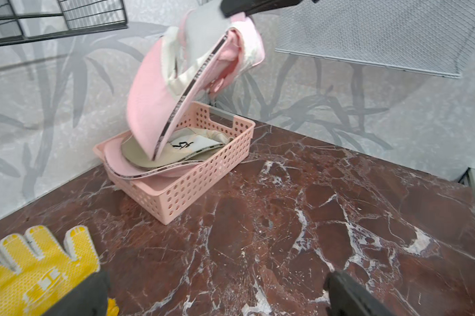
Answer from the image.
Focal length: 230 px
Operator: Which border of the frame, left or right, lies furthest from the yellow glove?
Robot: right
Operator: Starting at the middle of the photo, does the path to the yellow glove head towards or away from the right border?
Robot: away from
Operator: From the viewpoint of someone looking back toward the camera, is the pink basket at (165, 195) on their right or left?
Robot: right
